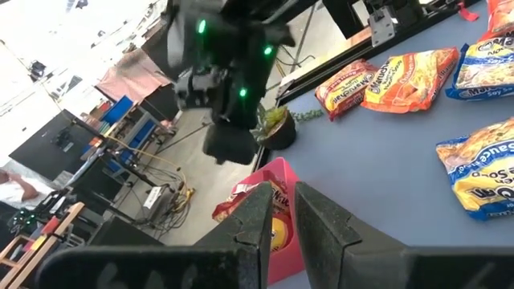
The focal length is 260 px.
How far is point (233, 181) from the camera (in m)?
2.568
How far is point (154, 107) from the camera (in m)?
5.276
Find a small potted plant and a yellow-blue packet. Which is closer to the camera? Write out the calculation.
Small potted plant: at (274, 132), depth: about 56.0 cm
Yellow-blue packet: at (483, 81), depth: about 32.9 cm
Depths: 32.9 < 56.0
Answer: yellow-blue packet
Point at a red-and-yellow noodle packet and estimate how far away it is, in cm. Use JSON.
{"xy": [402, 91], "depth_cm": 42.0}
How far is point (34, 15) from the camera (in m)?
4.132
